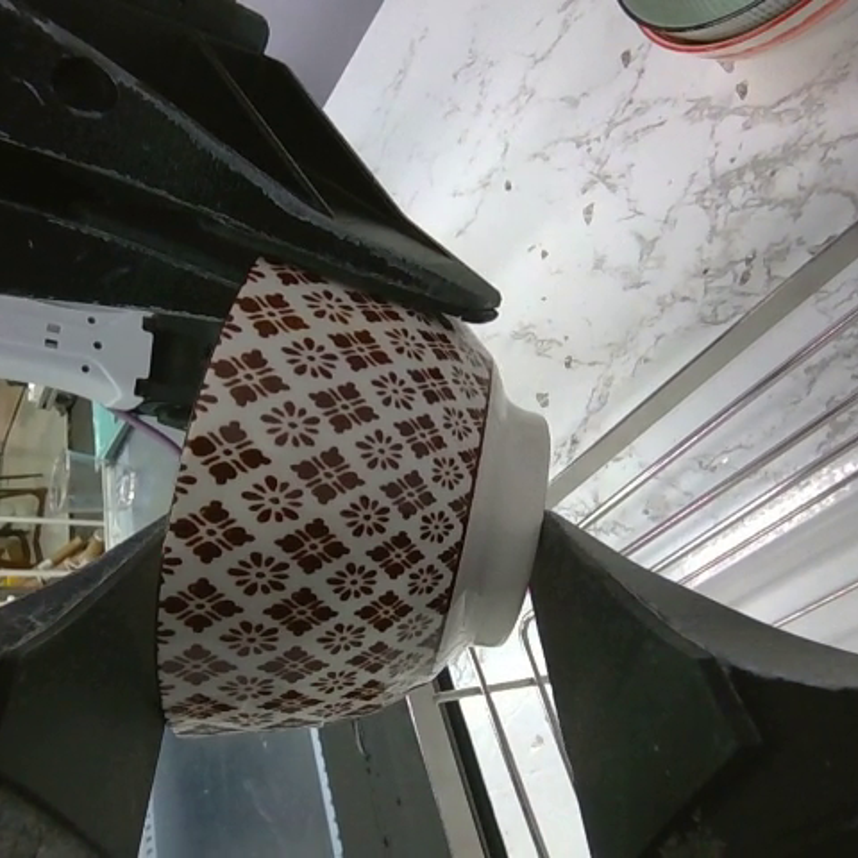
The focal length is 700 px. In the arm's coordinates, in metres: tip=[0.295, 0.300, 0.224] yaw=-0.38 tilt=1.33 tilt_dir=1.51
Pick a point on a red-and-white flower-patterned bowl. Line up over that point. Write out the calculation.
Red-and-white flower-patterned bowl: at (361, 496)
Going straight down, the gripper lands at: (791, 579)
Gap right in the image ≈ 0.030 m (measured in the arm's xy plane; from this camera angle, the point appears left of the landing spot)
Gap up in the image ≈ -0.001 m
Image right, in the arm's axes = (cos(yaw), sin(yaw)) = (cos(-0.38), sin(-0.38)) = (0.929, -0.371)
Image up, in the arm's axes = (-sin(yaw), cos(yaw)) = (0.371, 0.929)
Move = gap right × image right + gap up × image up = 0.030 × (0.929, -0.371) + (-0.001) × (0.371, 0.929) = (0.027, -0.012) m
New position = tip + move = (0.295, 0.300) + (0.027, -0.012) = (0.322, 0.288) m
Length of the move = √(0.027² + (-0.012)²) = 0.030 m
Lined up before the move (within 0.02 m)? 0.030 ≥ 0.02, so no
